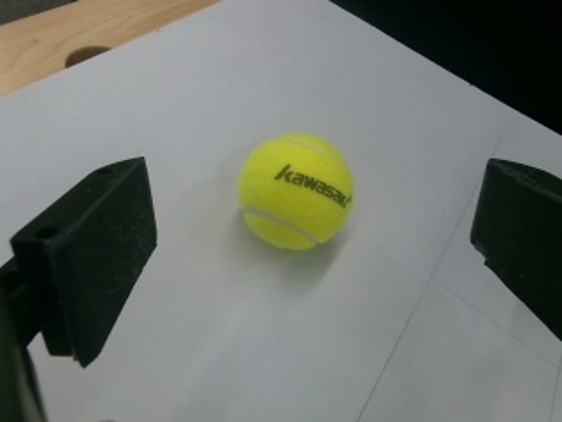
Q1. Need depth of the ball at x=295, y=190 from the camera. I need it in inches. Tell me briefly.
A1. Seen from the camera, the ball at x=295, y=190 lies at a depth of 7.6 inches.

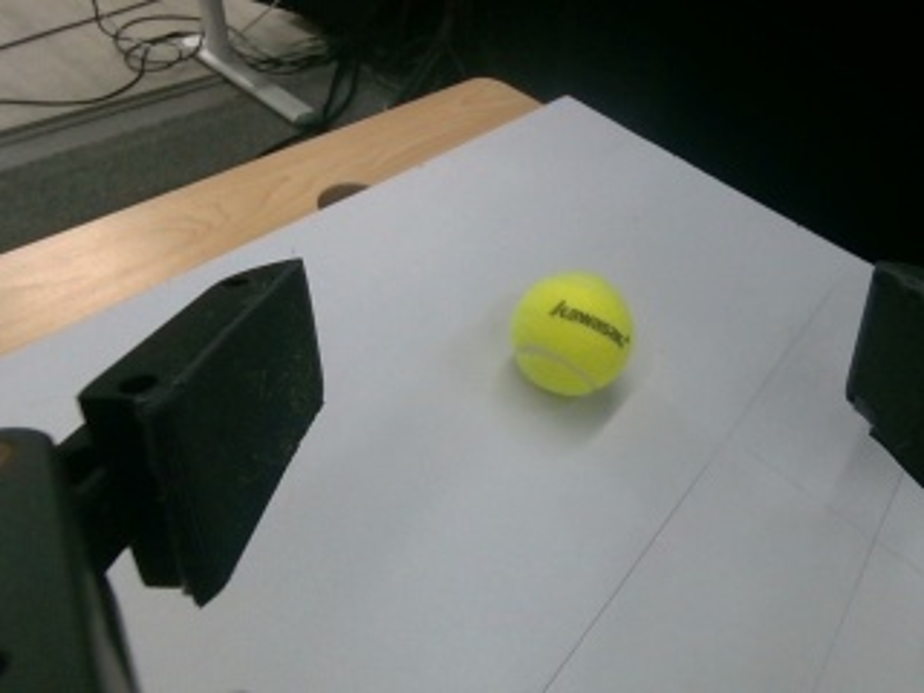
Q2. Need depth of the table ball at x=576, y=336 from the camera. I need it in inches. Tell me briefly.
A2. Seen from the camera, the table ball at x=576, y=336 lies at a depth of 12.4 inches.

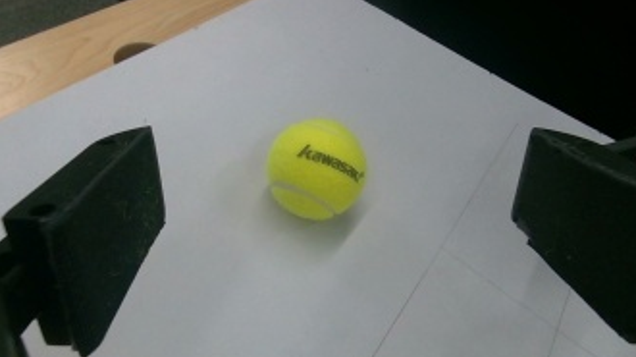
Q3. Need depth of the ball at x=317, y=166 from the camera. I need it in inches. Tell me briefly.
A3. Seen from the camera, the ball at x=317, y=166 lies at a depth of 9.9 inches.

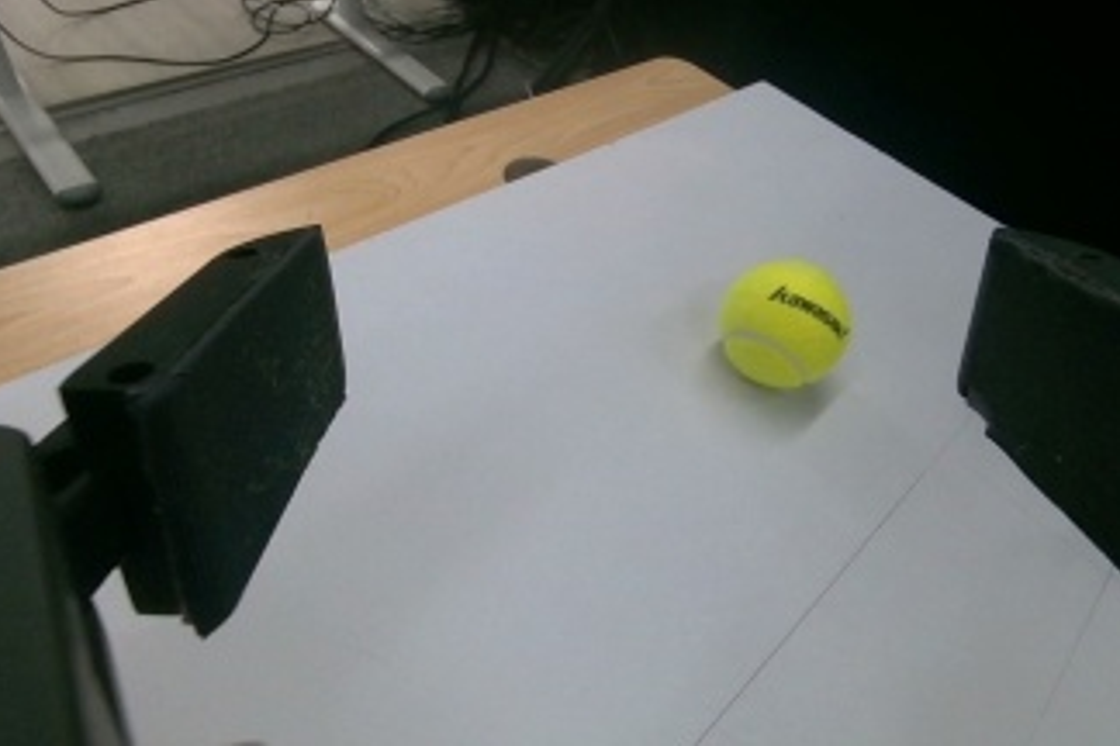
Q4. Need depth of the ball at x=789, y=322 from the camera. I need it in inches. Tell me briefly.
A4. Seen from the camera, the ball at x=789, y=322 lies at a depth of 14.3 inches.

